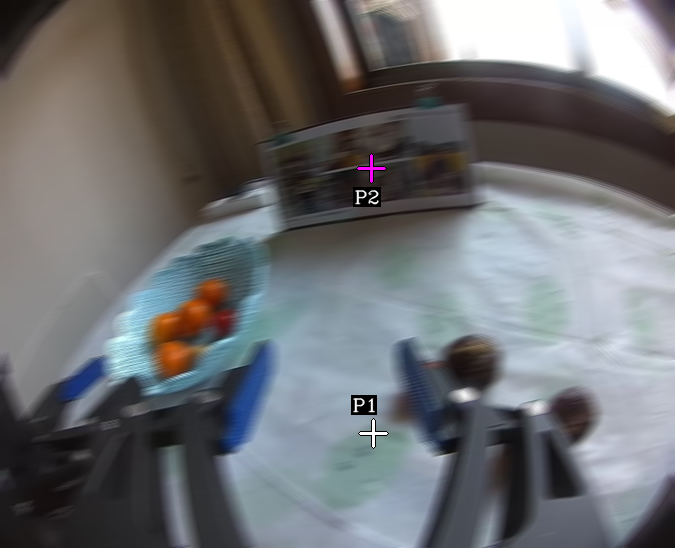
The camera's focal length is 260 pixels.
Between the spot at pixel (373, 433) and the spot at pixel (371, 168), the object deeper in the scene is the spot at pixel (371, 168).
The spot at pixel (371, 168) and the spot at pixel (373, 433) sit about three hundred one millimetres from each other.
